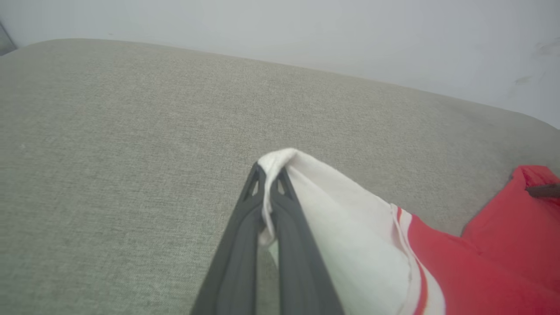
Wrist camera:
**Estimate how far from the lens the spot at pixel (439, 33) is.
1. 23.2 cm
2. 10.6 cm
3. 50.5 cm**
3

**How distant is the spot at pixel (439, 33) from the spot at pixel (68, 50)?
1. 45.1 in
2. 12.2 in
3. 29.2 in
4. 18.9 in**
3

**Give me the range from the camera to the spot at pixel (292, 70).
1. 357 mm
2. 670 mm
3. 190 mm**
1

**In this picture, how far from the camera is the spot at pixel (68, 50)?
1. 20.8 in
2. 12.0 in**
2

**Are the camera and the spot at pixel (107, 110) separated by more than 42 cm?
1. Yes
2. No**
2

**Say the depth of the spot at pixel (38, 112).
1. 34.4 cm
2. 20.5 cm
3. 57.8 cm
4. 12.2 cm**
2

